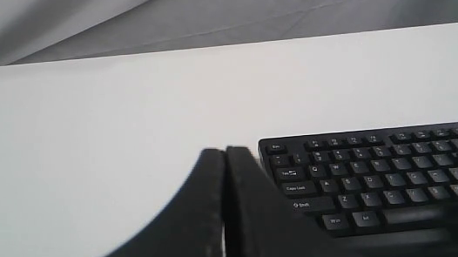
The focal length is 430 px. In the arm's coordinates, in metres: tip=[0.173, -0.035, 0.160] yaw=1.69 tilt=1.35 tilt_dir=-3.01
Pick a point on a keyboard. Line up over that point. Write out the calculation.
Keyboard: at (380, 188)
Where the gripper would land: below the picture
Error right in the picture ~ 0.125 m
Error up in the picture ~ 0.165 m
Picture right, in the arm's axes = (cos(yaw), sin(yaw)) = (cos(1.69), sin(1.69)) = (-0.119, 0.993)
Picture up, in the arm's axes = (-sin(yaw), cos(yaw)) = (-0.993, -0.119)
Move = error right * picture right + error up * picture up = 0.125 * (-0.119, 0.993) + 0.165 * (-0.993, -0.119) = (-0.179, 0.104) m
Goal = tip + move = (0.173, -0.035) + (-0.179, 0.104) = (-0.006, 0.069) m
Distance to move = sqrt((-0.179)**2 + 0.104**2) = 0.207 m
Lined up already (within 0.02 m)? 0.207 >= 0.02, so no
